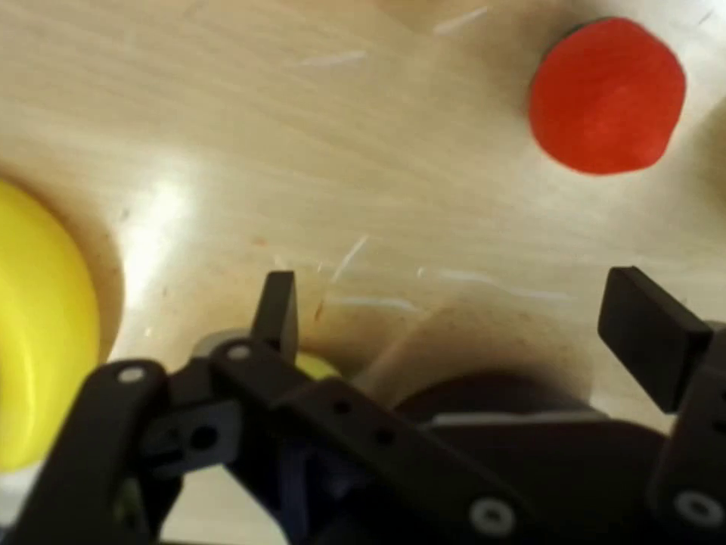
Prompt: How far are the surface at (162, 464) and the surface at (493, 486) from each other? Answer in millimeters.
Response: 60 mm

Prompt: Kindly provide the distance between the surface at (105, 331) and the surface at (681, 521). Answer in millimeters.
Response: 232 mm

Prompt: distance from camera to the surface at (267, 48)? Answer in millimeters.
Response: 176 mm

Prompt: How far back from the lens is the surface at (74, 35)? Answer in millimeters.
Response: 176 mm

